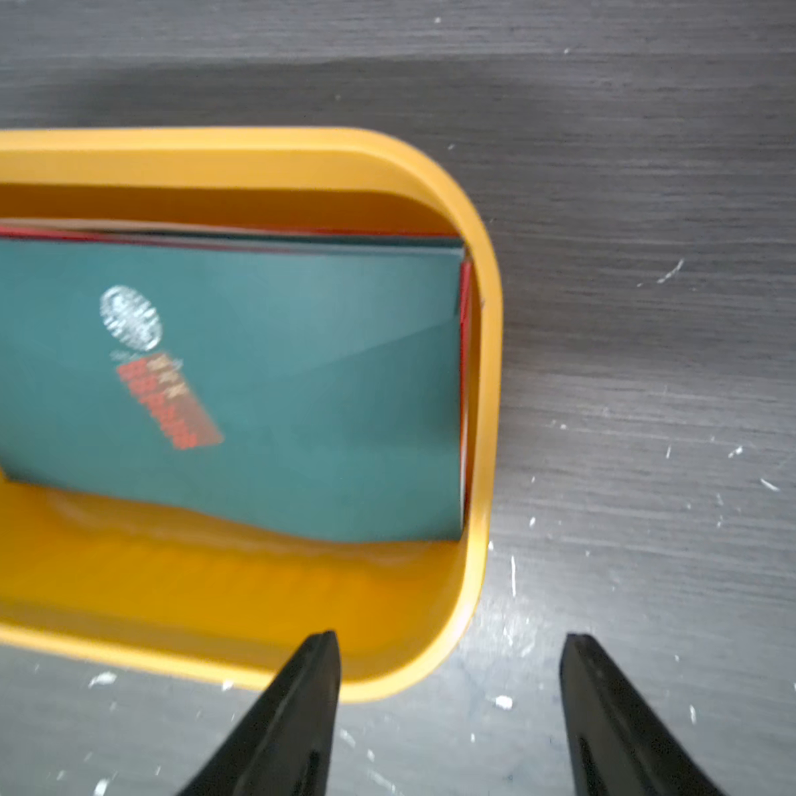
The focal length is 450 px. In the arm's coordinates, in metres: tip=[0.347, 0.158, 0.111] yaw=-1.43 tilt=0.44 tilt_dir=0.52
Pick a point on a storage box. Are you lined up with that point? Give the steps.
Storage box: at (178, 592)
Going straight down, the gripper lands at: (506, 509)
Error right in the image: about -0.129 m
Error up in the image: about -0.028 m
Image right, in the arm's axes = (cos(yaw), sin(yaw)) = (cos(-1.43), sin(-1.43)) = (0.140, -0.990)
Image up, in the arm's axes = (-sin(yaw), cos(yaw)) = (0.990, 0.140)
Move = error right * image right + error up * image up = -0.129 * (0.140, -0.990) + (-0.028) * (0.990, 0.140) = (-0.046, 0.124) m
New position = tip + move = (0.347, 0.158) + (-0.046, 0.124) = (0.301, 0.282) m
Length of the move = sqrt((-0.046)^2 + 0.124^2) = 0.132 m
Lined up (within 0.02 m)? 0.132 >= 0.02, so no
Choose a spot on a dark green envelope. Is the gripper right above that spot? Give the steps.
Dark green envelope: at (310, 338)
Going straight down, the gripper lands at: (506, 509)
Error right in the image: about -0.055 m
Error up in the image: about 0.065 m
Image right, in the arm's axes = (cos(yaw), sin(yaw)) = (cos(-1.43), sin(-1.43)) = (0.140, -0.990)
Image up, in the arm's axes = (-sin(yaw), cos(yaw)) = (0.990, 0.140)
Move = error right * image right + error up * image up = -0.055 * (0.140, -0.990) + 0.065 * (0.990, 0.140) = (0.057, 0.064) m
New position = tip + move = (0.347, 0.158) + (0.057, 0.064) = (0.404, 0.222) m
Length of the move = sqrt(0.057^2 + 0.064^2) = 0.086 m
Lined up (within 0.02 m)? 0.086 >= 0.02, so no
